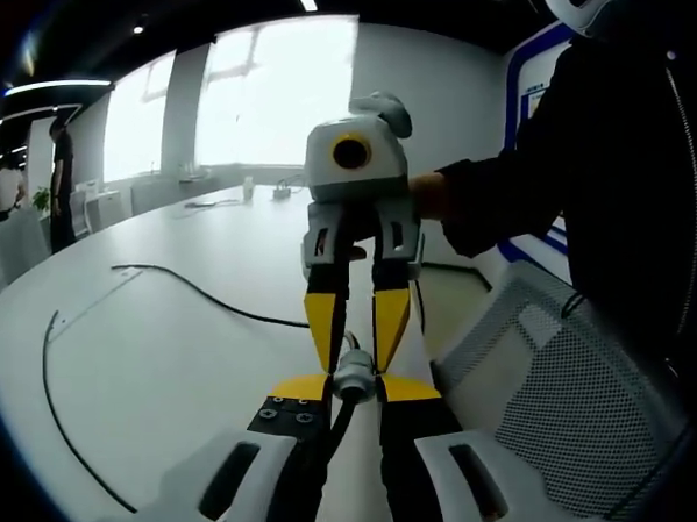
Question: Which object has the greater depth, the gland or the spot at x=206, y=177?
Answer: The spot at x=206, y=177

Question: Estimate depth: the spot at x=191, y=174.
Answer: 2.17 metres

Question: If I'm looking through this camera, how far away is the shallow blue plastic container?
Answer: Shallow blue plastic container not found

